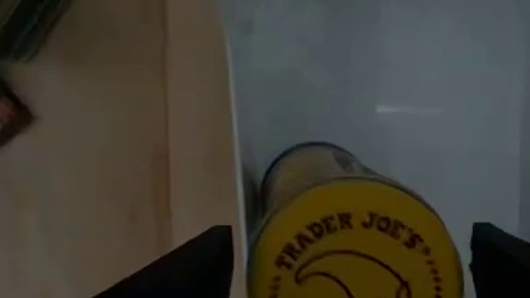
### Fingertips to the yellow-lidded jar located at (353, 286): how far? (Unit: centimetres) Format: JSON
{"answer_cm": 1.3}

